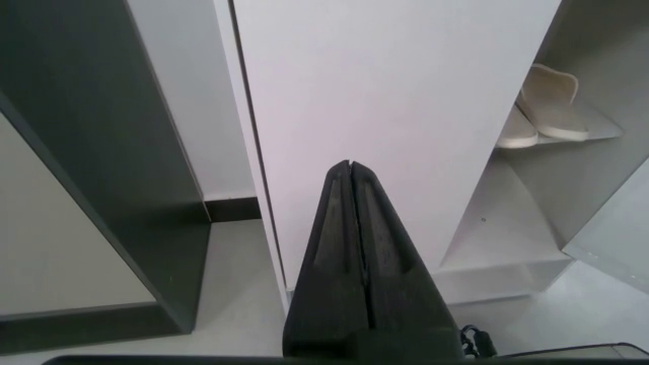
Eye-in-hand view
camera-to-point at column 609, row 65 distance: 46.1 centimetres.
point-to-point distance the point at column 609, row 65–the point at column 551, row 296: 43.3 centimetres.
d(the point at column 186, row 260, the point at column 407, row 15): 54.7 centimetres.
the point at column 551, row 296 camera distance: 65.5 centimetres.
foreground pick, the point at column 402, row 65 vs the point at column 166, row 134: The point at column 402, row 65.
